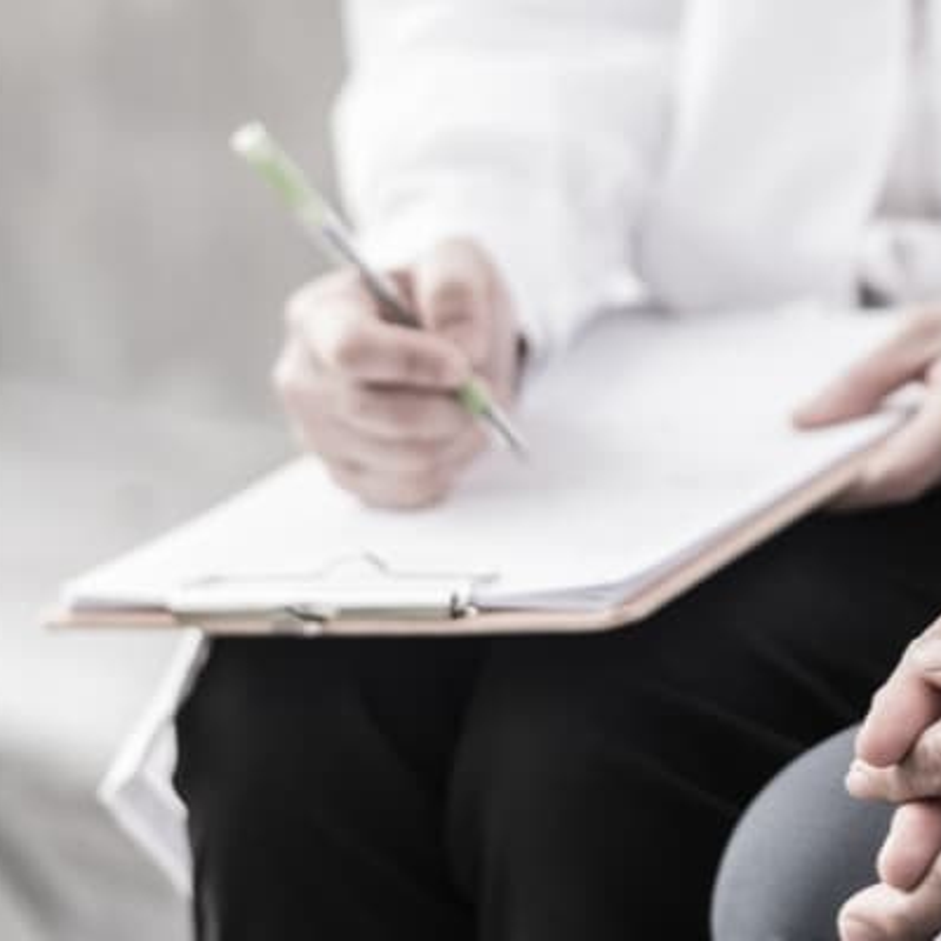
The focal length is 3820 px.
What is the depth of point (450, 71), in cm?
148.0
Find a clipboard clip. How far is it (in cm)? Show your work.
Location: (328, 596)
Opposite edges: (168, 603), (490, 577)
Apparent span = √((490 - 168)² + (603 - 577)²) = 323 px
True span ≈ 10.3 cm
Depth = focal length × true span / apparent span = 3820 × 10.3 / 323 = 121.8 cm
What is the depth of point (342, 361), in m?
1.295
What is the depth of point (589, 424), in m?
1.355
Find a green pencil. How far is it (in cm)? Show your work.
Location: (351, 257)
Opposite edges: (241, 128), (525, 455)
Apparent span = √((525 - 241)² + (455 - 128)²) = 433 px
True span ≈ 14.6 cm
Depth = focal length × true span / apparent span = 3820 × 14.6 / 433 = 128.8 cm
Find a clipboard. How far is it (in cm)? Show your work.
Location: (542, 523)
Opposite edges: (48, 622), (902, 410)
Apparent span = √((902 - 48)² + (622 - 410)²) = 880 px
True span ≈ 29.3 cm
Depth = focal length × true span / apparent span = 3820 × 29.3 / 880 = 127.2 cm
